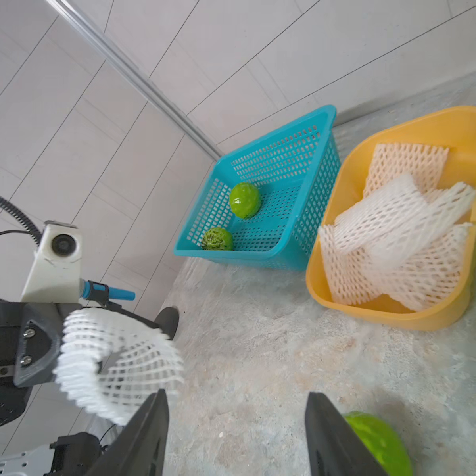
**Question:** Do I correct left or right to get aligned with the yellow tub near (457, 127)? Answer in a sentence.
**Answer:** To bring the tool in line with the yellow tub, nudge it right.

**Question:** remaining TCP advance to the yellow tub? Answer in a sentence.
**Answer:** Along the tool axis, the yellow tub sits beyond the tool tip by 28.0 centimeters.

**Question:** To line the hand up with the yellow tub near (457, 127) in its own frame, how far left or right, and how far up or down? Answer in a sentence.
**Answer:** Aligning the claw with the yellow tub near (457, 127) in the tool frame takes 25.8 centimeters to the right and 7.0 centimeters up.

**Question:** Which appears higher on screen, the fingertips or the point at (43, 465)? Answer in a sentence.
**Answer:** In the shot, the fingertips appear higher than the point at (43, 465).

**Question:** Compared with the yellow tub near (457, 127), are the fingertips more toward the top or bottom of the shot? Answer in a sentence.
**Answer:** The fingertips are nearer the bottom of the shot than the yellow tub near (457, 127).

